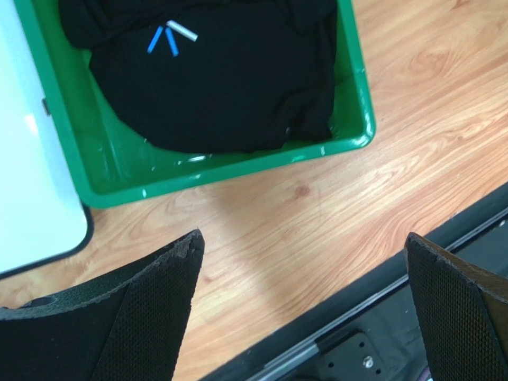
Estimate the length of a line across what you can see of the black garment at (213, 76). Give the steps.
True size ≈ 20.5 cm
Opposite edges: (94, 76), (333, 76)
Apparent size = 333 - 94 = 239 px
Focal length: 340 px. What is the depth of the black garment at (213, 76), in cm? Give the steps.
Distance = focal length × true size / apparent size = 340 × 20.5 / 239 = 29.2 cm
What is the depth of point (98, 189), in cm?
27.2
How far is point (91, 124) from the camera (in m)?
0.286
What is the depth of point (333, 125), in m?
0.335
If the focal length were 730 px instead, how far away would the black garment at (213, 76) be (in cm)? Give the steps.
Distance = focal length × true size / apparent size = 730 × 20.5 / 239 = 62.6 cm
